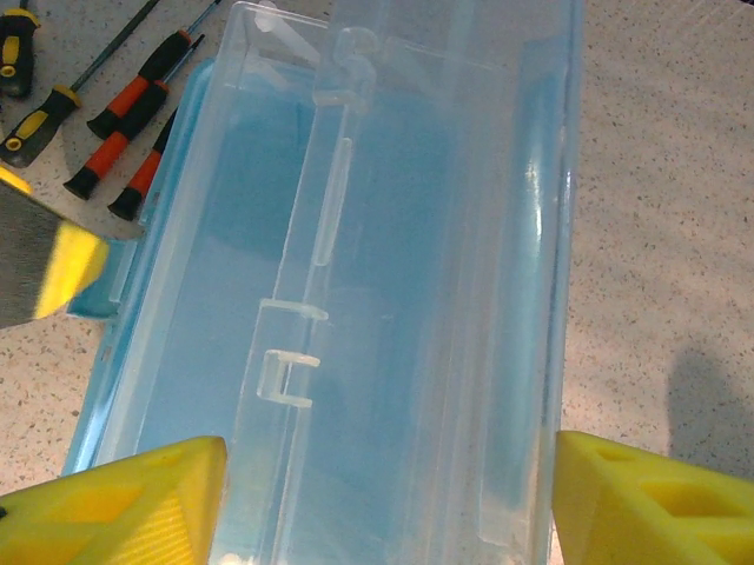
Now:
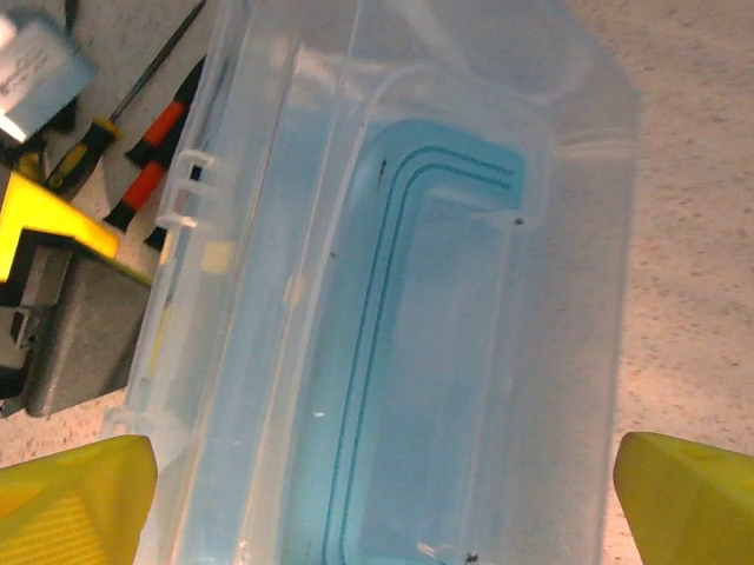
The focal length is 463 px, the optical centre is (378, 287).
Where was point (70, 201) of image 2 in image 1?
[24, 169]
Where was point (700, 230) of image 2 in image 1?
[604, 212]
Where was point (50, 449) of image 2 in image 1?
[3, 412]
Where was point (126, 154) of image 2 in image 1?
[88, 124]
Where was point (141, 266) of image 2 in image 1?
[102, 232]
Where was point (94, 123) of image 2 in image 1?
[55, 90]
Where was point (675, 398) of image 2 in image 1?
[588, 350]
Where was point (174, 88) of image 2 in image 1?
[138, 65]
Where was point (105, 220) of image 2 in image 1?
[65, 186]
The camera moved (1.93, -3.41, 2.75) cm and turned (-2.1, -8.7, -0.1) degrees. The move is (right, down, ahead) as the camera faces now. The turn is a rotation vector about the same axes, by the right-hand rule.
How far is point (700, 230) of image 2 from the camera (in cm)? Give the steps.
In image 1: (604, 212)
Lens distortion: small
Corrected for the turn = (604, 212) rotated by (2.1, 8.7, 0.1) degrees = (701, 187)
Parallax in y = 187 - 230 = -43 px
Pixels from centre = 187 - 287 = -100 px
Depth = (focal length · move down - pixels from centre · move ahead) / parallax = (463 · (-3.41) - (-100) · 2.75) / (-43) = (-1578.83 - (-275)) / (-43) = -1303.83 / (-43) = 30.3 cm
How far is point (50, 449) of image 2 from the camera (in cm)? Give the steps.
In image 1: (3, 412)
Lens distortion: small
Corrected for the turn = (3, 412) rotated by (2.1, 8.7, 0.1) degrees = (110, 382)
Parallax in y = 382 - 449 = -67 px
Pixels from centre = 382 - 287 = 95 px
Depth = (focal length · move down - pixels from centre · move ahead) / parallax = (463 · (-3.41) - 95 · 2.75) / (-67) = (-1578.83 - 261.25) / (-67) = -1840.08 / (-67) = 27.5 cm
